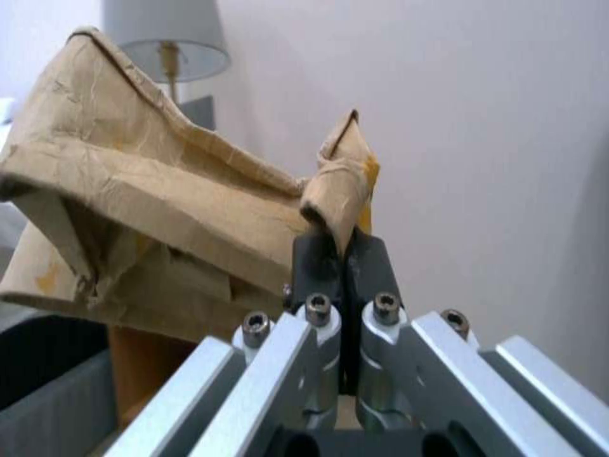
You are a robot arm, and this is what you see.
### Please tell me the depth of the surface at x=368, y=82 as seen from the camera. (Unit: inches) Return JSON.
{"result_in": 34.0}

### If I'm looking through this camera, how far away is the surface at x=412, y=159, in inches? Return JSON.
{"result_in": 33.0}

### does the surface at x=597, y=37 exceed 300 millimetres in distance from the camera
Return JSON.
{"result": true}

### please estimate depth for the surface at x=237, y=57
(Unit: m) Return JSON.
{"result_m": 1.012}

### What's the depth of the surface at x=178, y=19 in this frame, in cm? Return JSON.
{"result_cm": 71.1}

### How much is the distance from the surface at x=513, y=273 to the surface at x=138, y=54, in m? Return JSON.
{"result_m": 1.051}

